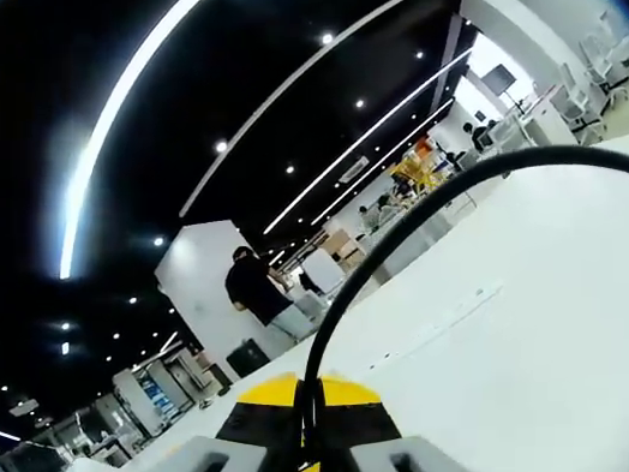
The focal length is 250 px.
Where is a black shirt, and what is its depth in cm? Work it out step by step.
Position in the image: (251, 290)
Endpoints: (233, 265), (276, 315)
Size in pixels = √((276 − 233)² + (315 − 265)²) = 66 px
Actual size ≈ 65.1 cm
Depth = focal length × actual size ÷ size in pixels = 250 × 65.1 ÷ 66 = 246.6 cm
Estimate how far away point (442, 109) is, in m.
5.22
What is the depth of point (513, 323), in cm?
21.9
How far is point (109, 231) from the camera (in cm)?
246.9
